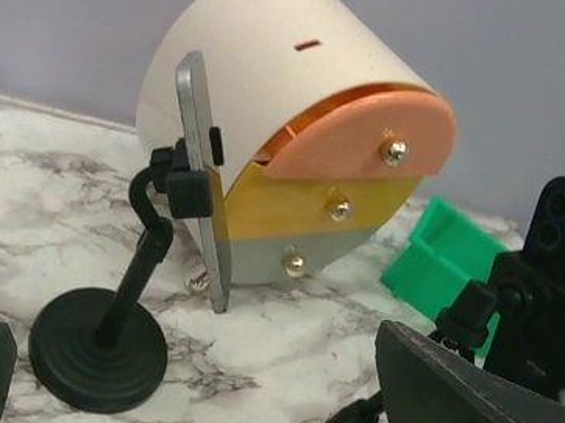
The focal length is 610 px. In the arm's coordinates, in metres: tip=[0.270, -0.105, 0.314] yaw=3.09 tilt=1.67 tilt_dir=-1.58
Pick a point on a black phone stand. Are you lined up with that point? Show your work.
Black phone stand: at (97, 344)
Spot straight below the gripper: below the picture
Offset right in the picture ≈ 0.024 m
Offset up in the picture ≈ 0.208 m
Picture right, in the arm's axes = (cos(yaw), sin(yaw)) = (cos(3.09), sin(3.09)) = (-0.999, 0.052)
Picture up, in the arm's axes = (-sin(yaw), cos(yaw)) = (-0.052, -0.999)
Move = offset right × picture right + offset up × picture up = 0.024 × (-0.999, 0.052) + 0.208 × (-0.052, -0.999) = (-0.035, -0.207) m
Goal = tip + move = (0.270, -0.105) + (-0.035, -0.207) = (0.235, -0.312) m
Length of the move = √((-0.035)² + (-0.207)²) = 0.210 m
Lined up (within 0.02 m)? 0.210 ≥ 0.02, so no
